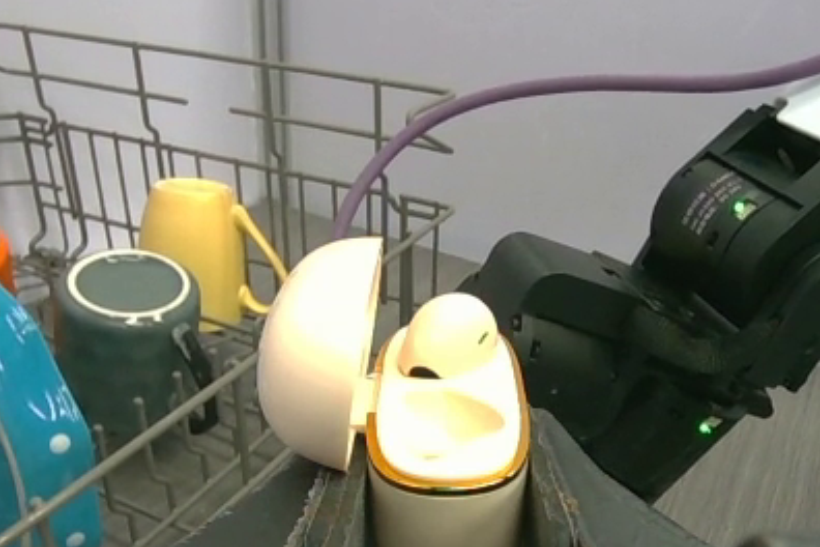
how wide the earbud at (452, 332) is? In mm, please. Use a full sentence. The real-world width of the earbud at (452, 332) is close to 13 millimeters.
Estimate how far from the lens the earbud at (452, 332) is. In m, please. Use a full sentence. In this image, the depth of the earbud at (452, 332) is roughly 0.117 meters.
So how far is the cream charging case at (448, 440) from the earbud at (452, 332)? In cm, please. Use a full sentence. The vector from the cream charging case at (448, 440) to the earbud at (452, 332) has a length of 1.7 centimeters.
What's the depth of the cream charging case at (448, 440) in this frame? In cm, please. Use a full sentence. Along the camera's viewing axis, the cream charging case at (448, 440) is 10.8 centimeters out.
